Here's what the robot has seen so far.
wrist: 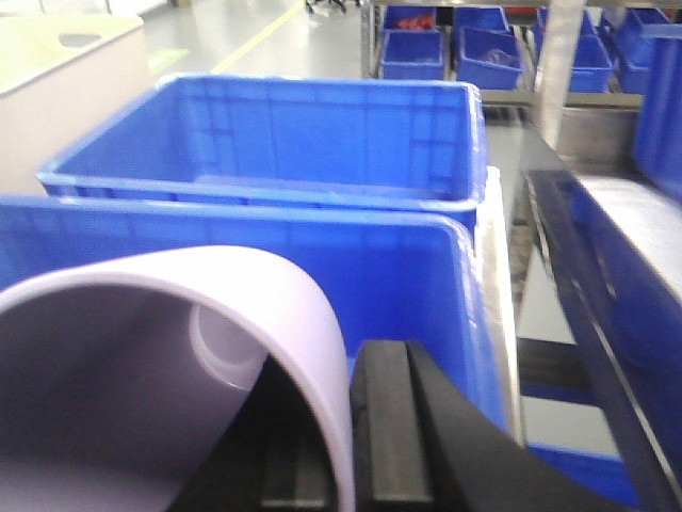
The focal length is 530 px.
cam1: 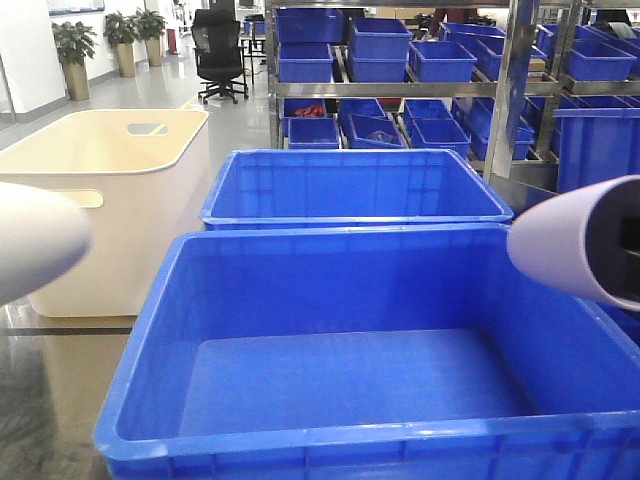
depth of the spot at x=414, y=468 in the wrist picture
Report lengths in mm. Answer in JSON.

{"value_mm": 75}

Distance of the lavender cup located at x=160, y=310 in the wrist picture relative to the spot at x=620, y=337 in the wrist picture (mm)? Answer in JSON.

{"value_mm": 449}

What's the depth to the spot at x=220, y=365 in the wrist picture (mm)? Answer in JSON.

{"value_mm": 188}

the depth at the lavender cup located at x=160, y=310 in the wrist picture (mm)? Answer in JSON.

{"value_mm": 177}

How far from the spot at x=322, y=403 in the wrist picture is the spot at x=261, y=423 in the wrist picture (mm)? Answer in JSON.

{"value_mm": 13}

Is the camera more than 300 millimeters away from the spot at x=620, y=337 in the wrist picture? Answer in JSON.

{"value": true}

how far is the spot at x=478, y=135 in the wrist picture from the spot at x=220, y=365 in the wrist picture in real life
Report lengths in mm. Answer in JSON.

{"value_mm": 488}

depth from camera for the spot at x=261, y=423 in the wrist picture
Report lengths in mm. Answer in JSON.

{"value_mm": 91}

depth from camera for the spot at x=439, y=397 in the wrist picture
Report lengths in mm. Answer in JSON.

{"value_mm": 95}

